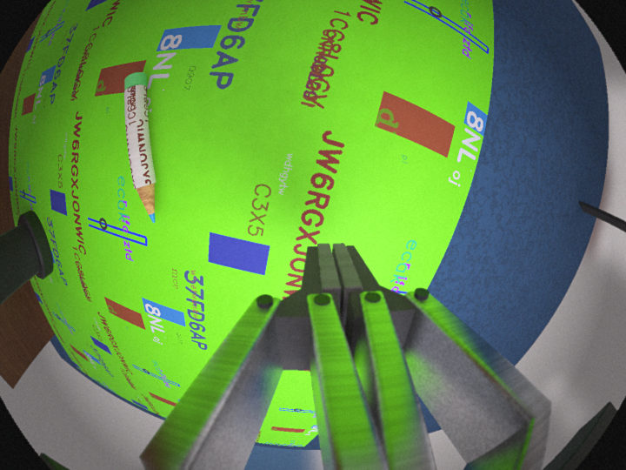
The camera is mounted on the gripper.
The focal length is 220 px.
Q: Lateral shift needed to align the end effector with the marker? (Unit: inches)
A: That's 4.3 inches left.
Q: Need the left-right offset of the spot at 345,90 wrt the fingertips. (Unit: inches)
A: 0.4 inches right.
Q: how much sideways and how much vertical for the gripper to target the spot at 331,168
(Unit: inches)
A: That's 0.1 inches right and 1.8 inches up.
